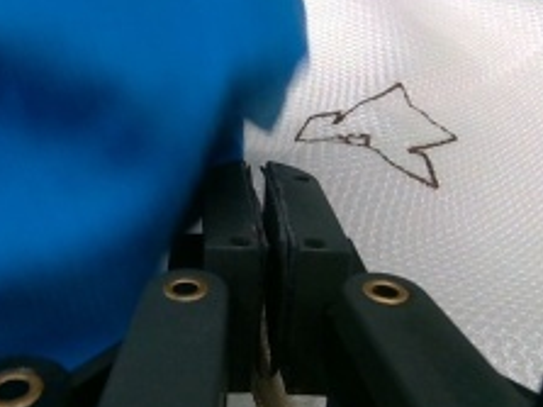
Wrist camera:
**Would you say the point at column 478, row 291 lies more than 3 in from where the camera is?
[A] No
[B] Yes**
B

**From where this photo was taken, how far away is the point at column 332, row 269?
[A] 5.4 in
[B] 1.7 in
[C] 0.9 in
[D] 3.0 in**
D

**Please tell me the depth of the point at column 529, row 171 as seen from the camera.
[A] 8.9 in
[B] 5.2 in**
A

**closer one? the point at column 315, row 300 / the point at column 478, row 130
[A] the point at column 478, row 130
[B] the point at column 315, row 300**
B

